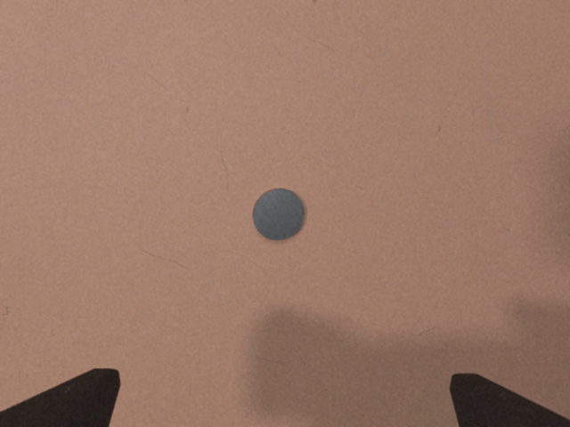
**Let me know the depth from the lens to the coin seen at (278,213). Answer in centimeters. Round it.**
19

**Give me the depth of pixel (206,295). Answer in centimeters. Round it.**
19

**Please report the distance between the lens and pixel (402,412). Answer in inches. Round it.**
9

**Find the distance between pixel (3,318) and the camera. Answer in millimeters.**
179

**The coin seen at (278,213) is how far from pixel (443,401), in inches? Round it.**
4

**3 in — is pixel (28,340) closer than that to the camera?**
No

